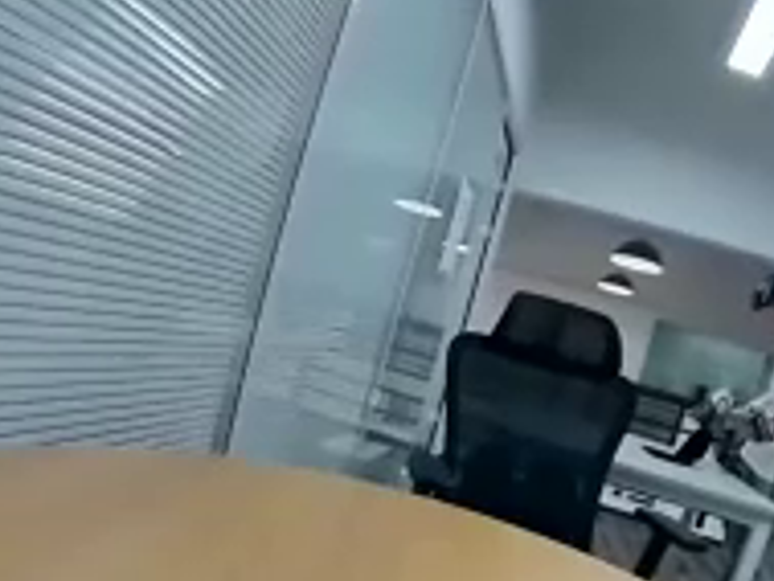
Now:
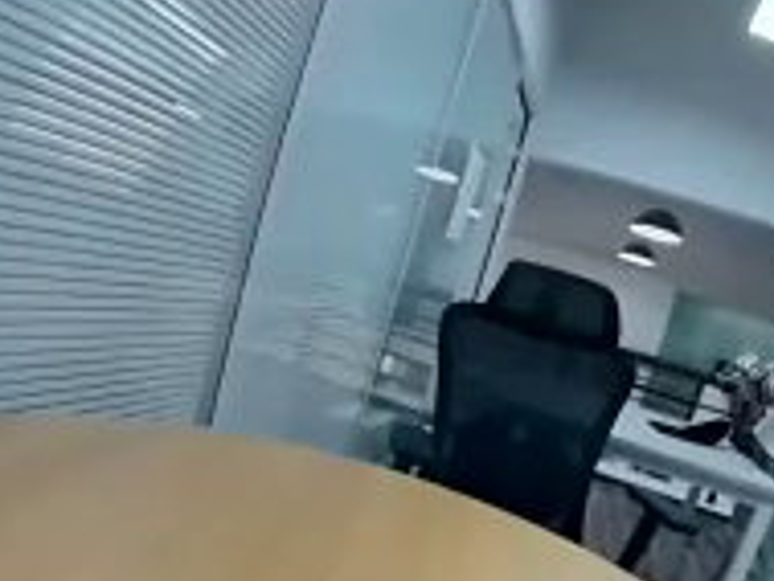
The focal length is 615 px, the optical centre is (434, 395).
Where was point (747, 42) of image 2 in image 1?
[725, 77]
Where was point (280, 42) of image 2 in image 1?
[287, 85]
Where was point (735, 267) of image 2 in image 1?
[710, 296]
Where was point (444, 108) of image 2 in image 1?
[438, 145]
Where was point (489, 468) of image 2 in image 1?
[499, 495]
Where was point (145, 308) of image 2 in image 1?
[162, 344]
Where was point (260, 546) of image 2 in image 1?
[313, 575]
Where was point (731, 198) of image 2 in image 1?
[710, 227]
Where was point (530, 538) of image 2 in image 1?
[548, 552]
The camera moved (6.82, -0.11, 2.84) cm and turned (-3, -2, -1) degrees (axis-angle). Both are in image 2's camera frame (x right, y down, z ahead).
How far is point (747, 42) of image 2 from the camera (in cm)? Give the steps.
In image 1: (725, 77)
Lens distortion: too large to triangulate
Depth ~ 378.3 cm
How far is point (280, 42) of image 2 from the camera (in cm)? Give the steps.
In image 1: (287, 85)
Lens distortion: too large to triangulate
Depth ~ 117.4 cm
